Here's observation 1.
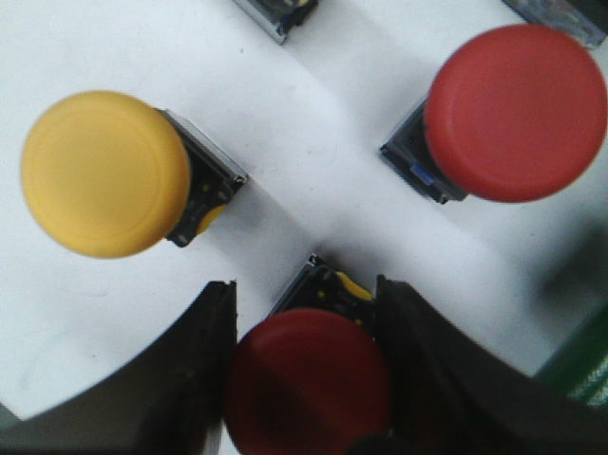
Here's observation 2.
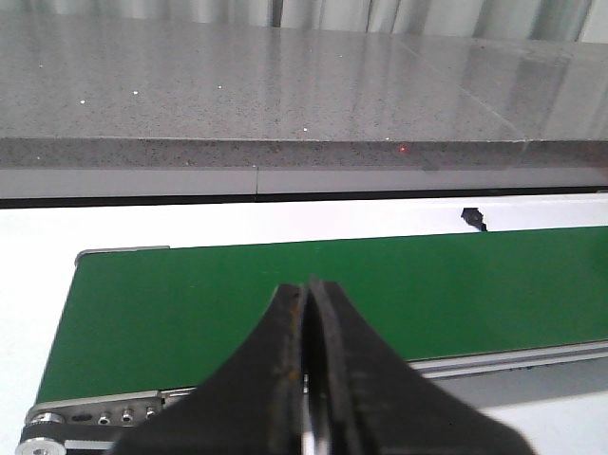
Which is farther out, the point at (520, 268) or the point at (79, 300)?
The point at (520, 268), I'd say.
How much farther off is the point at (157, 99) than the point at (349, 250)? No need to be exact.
By about 217 mm.
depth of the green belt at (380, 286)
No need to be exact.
It's 414 mm away.
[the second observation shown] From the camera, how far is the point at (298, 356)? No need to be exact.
83 mm or so.
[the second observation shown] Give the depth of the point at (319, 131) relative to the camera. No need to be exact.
That's 621 mm.
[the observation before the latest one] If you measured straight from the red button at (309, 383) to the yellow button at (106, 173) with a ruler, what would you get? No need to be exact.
Straight line: 64 mm.
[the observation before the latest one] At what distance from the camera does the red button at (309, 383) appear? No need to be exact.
That's 100 mm.
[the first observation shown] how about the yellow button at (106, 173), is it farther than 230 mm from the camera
no
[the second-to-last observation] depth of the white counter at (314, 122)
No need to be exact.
The white counter at (314, 122) sits about 176 mm away.
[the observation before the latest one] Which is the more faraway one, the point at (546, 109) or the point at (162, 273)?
Farther: the point at (162, 273)
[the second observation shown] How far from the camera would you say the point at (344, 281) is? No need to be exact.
I'd estimate 415 mm.
